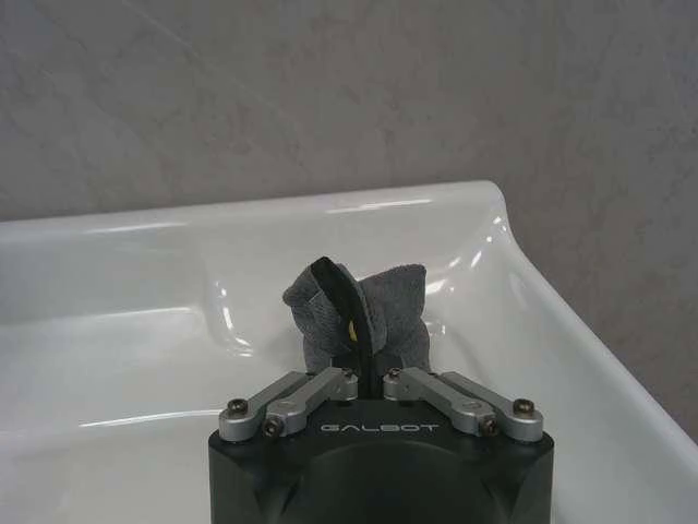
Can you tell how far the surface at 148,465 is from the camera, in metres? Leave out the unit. 0.237
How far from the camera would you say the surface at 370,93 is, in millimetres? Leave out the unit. 288
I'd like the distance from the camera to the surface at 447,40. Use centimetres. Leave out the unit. 27.8
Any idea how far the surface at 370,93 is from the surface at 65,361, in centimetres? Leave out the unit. 27.1
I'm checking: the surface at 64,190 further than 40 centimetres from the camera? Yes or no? No.
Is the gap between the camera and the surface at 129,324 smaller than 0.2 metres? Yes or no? No.
